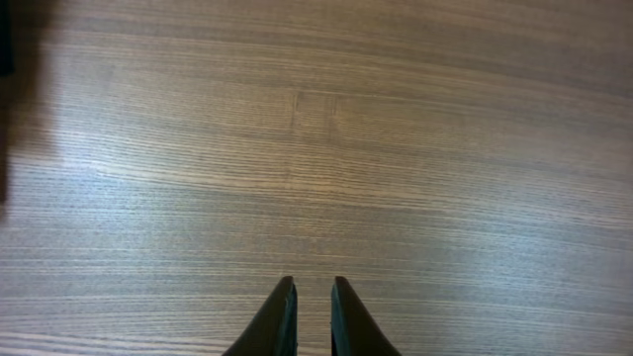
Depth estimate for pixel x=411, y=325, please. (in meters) ~0.277 m
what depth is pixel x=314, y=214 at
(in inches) ~11.2 in
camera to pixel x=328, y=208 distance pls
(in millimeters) ~286 mm
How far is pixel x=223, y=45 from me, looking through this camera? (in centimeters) ~30.1 cm
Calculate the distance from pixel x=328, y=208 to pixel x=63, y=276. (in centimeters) ~21.6 cm
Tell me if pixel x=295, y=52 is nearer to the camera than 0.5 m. Yes
